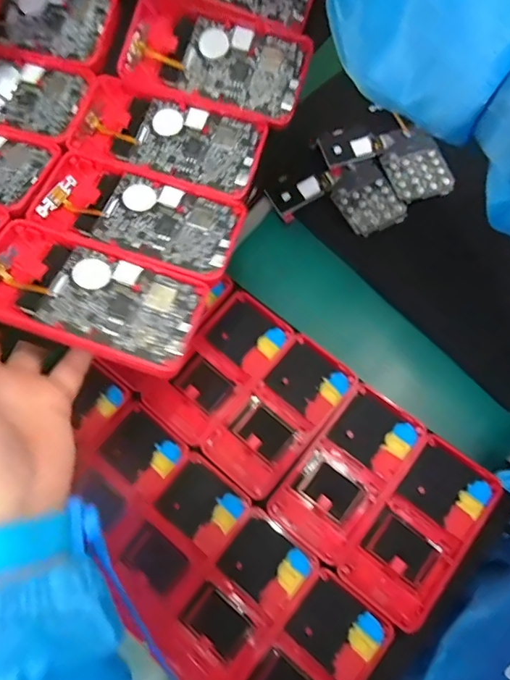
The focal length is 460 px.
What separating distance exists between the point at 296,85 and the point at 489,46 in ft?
0.403

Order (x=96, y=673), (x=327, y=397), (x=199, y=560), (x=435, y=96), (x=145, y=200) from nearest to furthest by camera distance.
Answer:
(x=96, y=673) < (x=435, y=96) < (x=145, y=200) < (x=199, y=560) < (x=327, y=397)

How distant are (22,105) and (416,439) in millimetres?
367

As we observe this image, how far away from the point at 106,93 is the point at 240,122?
9.4 centimetres

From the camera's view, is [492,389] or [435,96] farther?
[492,389]

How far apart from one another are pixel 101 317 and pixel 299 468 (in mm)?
185

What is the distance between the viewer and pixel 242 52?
1.042 feet

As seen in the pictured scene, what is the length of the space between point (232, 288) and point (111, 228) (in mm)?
131

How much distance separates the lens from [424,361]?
0.521 meters

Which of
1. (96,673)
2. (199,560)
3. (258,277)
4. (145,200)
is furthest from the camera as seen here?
(258,277)

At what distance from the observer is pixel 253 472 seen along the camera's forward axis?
1.125 feet

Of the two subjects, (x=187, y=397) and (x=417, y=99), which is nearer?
(x=417, y=99)

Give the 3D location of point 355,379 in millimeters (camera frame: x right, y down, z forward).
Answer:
(77, 31, 358)

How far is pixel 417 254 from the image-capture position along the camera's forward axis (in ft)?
1.389

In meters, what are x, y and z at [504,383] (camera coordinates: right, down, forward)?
(0.208, 0.036, 0.390)

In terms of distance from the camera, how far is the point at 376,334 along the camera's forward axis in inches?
20.87

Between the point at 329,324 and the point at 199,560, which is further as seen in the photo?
the point at 329,324

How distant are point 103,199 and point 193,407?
16.6cm

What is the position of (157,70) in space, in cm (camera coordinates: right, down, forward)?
(-6.6, -18.3, 31.9)

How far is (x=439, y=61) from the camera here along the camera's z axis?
0.806 feet

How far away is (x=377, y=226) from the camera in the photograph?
0.430 metres

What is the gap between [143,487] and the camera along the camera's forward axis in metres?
0.343

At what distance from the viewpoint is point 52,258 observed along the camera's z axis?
0.263 m
